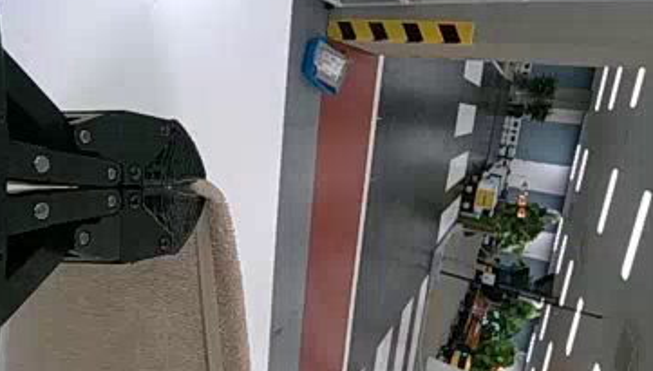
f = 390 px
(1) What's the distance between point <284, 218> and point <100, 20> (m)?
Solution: about 1.884 m
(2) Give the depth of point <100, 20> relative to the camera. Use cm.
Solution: about 35.3 cm
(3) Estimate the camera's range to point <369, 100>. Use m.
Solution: about 3.014 m
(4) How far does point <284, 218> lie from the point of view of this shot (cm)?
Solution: about 220.7 cm
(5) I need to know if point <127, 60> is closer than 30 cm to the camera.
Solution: no
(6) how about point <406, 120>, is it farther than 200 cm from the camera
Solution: yes
